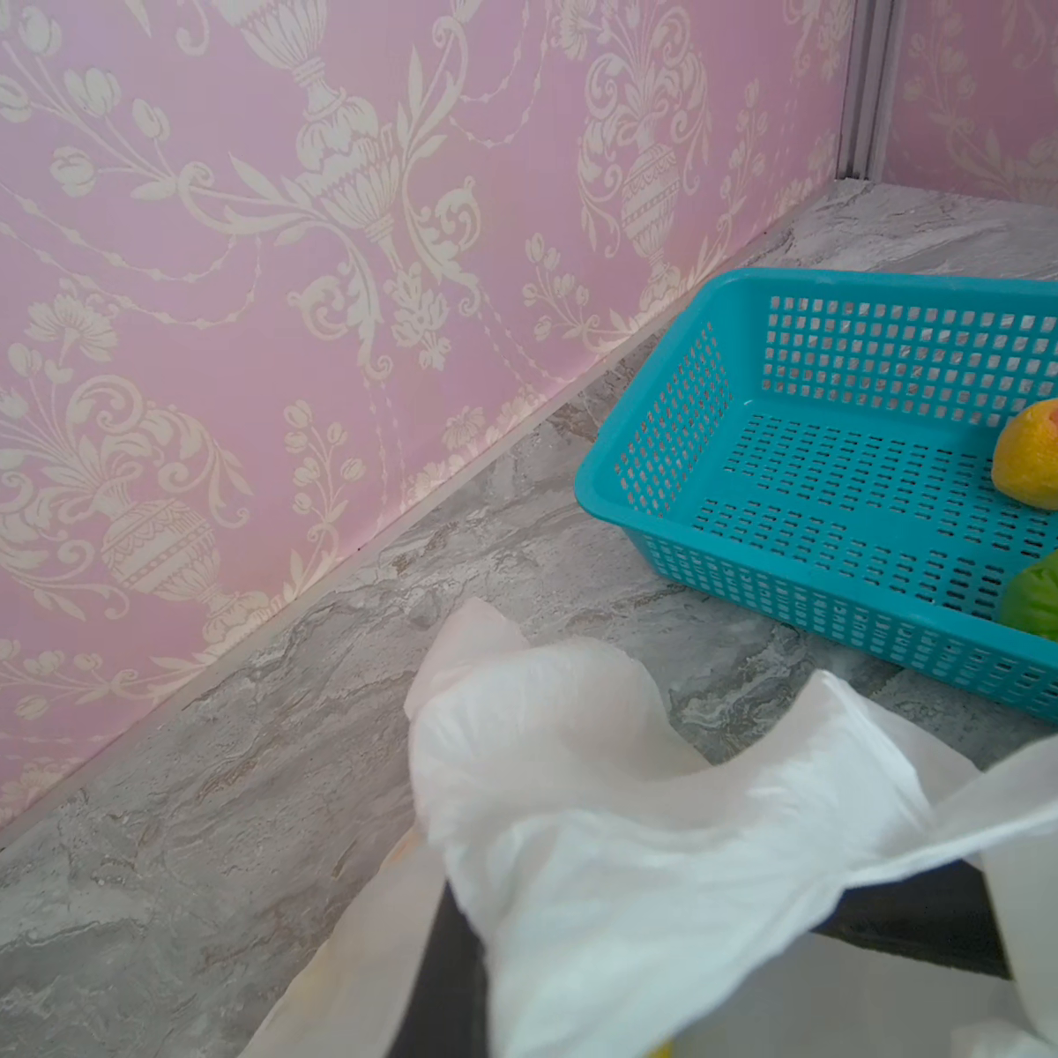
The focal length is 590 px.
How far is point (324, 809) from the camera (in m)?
0.43
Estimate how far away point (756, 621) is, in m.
0.42
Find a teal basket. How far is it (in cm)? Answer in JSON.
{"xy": [786, 465], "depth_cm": 50.1}
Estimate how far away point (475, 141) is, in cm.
49.0
